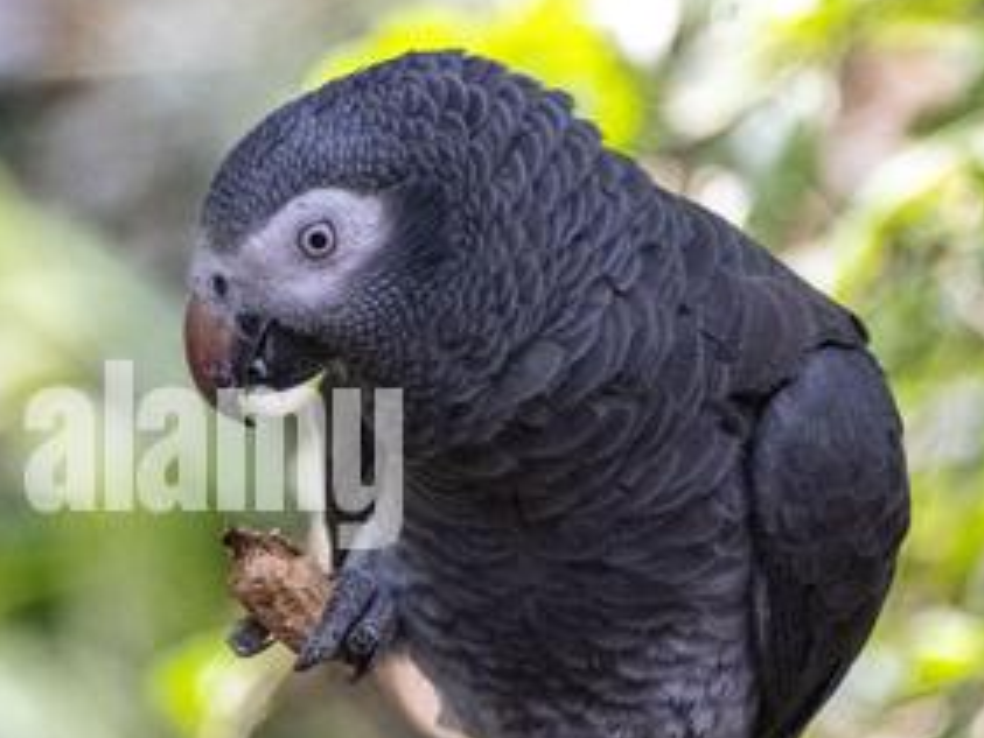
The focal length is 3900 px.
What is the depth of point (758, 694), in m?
1.00
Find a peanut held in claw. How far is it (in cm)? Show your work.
Location: (278, 582)
Opposite edges: (236, 529), (309, 631)
Apparent span = √((309 - 236)² + (631 - 529)²) = 125 px
Real span ≈ 2.8 cm
Distance from the camera = focal length × real span / apparent span = 3900 × 2.8 / 125 = 87.4 cm
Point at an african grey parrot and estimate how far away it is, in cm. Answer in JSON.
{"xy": [565, 445], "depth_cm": 93.9}
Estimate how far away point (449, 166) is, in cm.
90.0
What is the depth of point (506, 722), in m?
1.01
